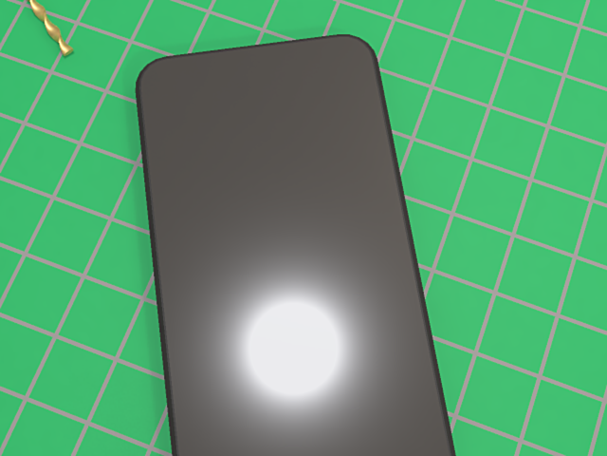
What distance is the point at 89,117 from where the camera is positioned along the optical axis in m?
0.274

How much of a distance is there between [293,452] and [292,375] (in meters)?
0.020

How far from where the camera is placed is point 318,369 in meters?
0.242

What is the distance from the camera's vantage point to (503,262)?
0.261 metres

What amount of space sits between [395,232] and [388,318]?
2.5 centimetres

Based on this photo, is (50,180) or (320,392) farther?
(50,180)

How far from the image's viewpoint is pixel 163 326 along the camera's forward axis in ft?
0.807

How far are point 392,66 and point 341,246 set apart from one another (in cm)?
6.3

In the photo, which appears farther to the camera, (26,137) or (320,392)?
(26,137)

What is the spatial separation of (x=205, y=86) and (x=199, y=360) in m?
0.080

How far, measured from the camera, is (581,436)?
0.805 feet

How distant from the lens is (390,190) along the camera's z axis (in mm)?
259

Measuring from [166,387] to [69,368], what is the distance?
0.029 m

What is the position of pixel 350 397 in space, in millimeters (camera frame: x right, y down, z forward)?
(12, 44, 240)

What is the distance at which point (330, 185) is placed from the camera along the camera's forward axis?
0.259 m

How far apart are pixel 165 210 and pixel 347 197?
5.1cm

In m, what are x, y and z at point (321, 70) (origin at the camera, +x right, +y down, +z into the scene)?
(0.005, -0.046, 0.271)

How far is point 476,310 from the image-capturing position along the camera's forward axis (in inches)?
10.09

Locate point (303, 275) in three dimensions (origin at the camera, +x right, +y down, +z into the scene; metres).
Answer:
(0.000, 0.013, 0.251)

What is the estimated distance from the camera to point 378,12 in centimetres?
28.7

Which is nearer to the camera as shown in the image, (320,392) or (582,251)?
(320,392)
